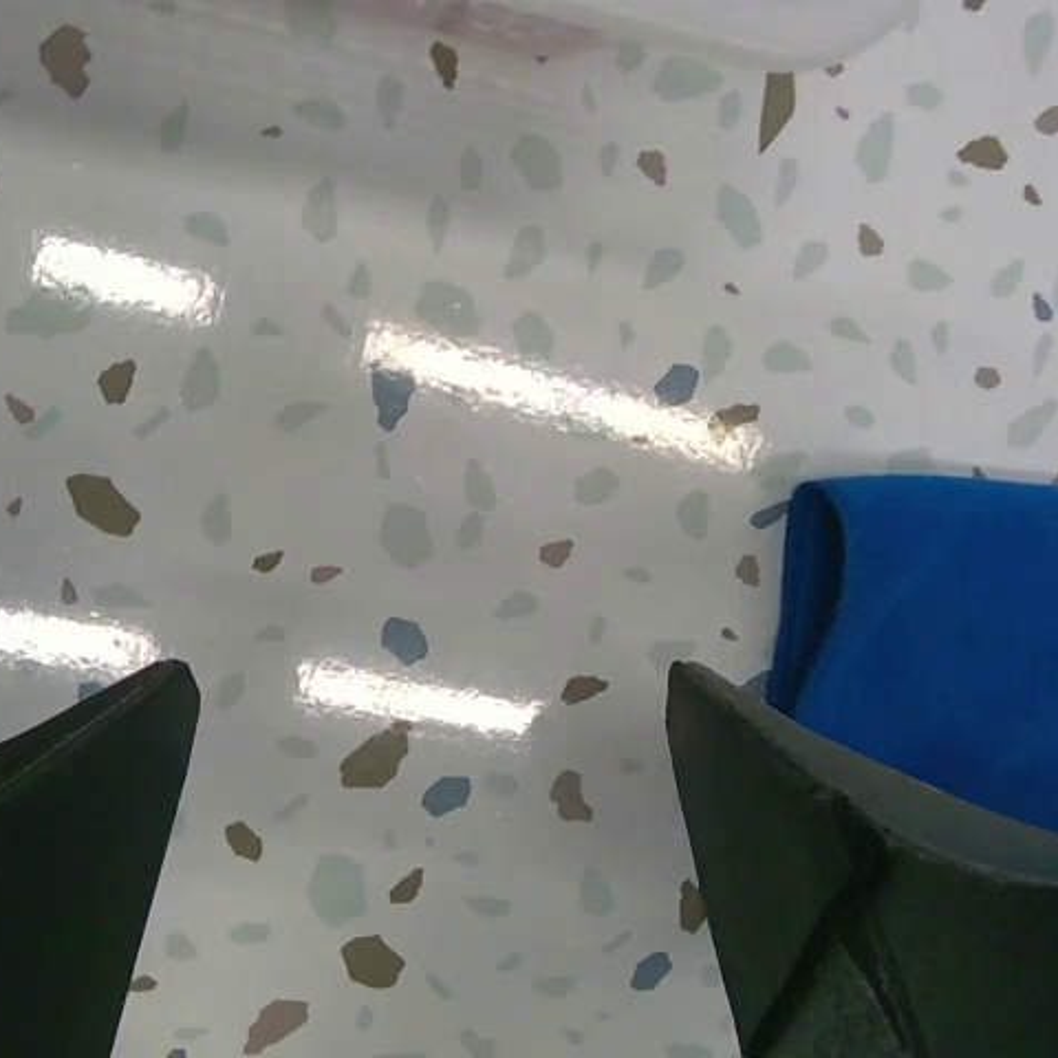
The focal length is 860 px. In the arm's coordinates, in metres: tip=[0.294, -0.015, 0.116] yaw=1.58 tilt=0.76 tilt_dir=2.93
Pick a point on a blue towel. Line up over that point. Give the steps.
Blue towel: pixel (973, 627)
Going straight down, the gripper lands at: (366, 583)
Error right in the picture ≈ 0.207 m
Error up in the picture ≈ -0.020 m
Picture right, in the arm's axes = (cos(yaw), sin(yaw)) = (cos(1.58), sin(1.58)) = (-0.009, 1.000)
Picture up, in the arm's axes = (-sin(yaw), cos(yaw)) = (-1.000, -0.009)
Move = error right * picture right + error up * picture up = 0.207 * (-0.009, 1.000) + (-0.020) * (-1.000, -0.009) = (0.018, 0.207) m
Target = tip + move = (0.294, -0.015) + (0.018, 0.207) = (0.312, 0.192) m
Length of the move = sqrt(0.018^2 + 0.207^2) = 0.208 m
Lined up before moving (within 0.02 m)? 0.208 >= 0.02, so no
